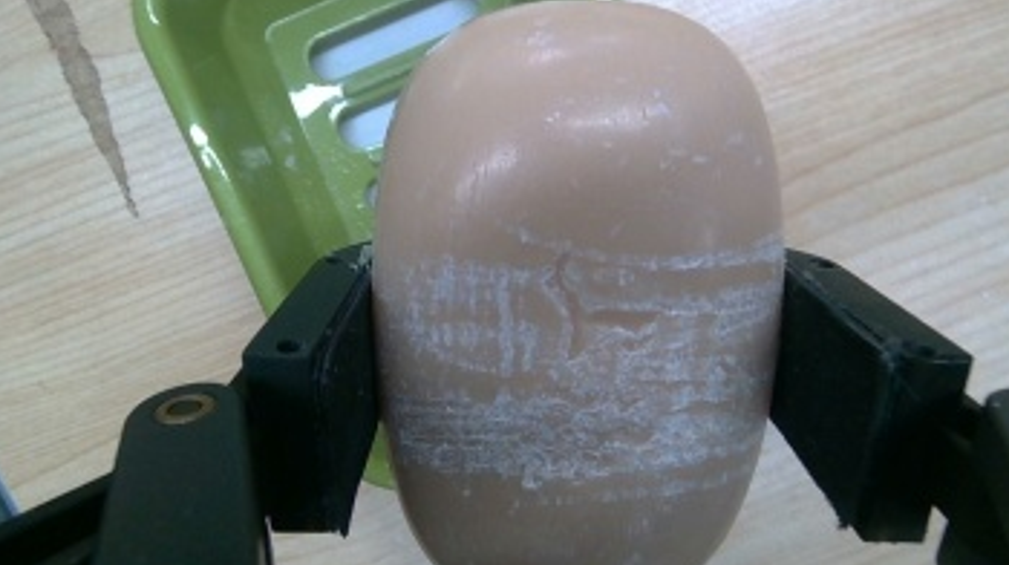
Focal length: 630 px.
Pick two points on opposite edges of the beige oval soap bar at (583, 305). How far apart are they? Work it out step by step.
Physical size ≈ 5.0 cm
Edge pixels: (376, 305), (776, 305)
Size in pixels = 776 − 376 = 400 px
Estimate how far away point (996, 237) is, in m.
0.17
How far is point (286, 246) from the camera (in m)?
0.14
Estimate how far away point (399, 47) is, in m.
0.15
